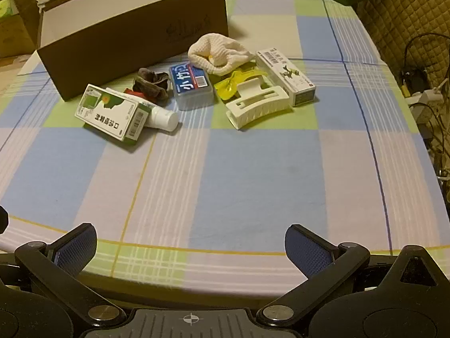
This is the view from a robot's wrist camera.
Query: Distance of the dark scrunchie from the lens?
[A] 69 centimeters [B] 27 centimeters [C] 109 centimeters [D] 43 centimeters
Result: [D]
Query: Can you estimate how wide the knit cloth actually is?
[A] 8 centimeters [B] 15 centimeters
Result: [A]
Query: How far off is the dark scrunchie at (152, 83) from the knit cloth at (218, 51)?
[A] 11 centimeters [B] 22 centimeters
Result: [A]
Query: What is the distance between the camera and the knit cloth?
[A] 43 centimeters [B] 71 centimeters [C] 26 centimeters [D] 120 centimeters
Result: [A]
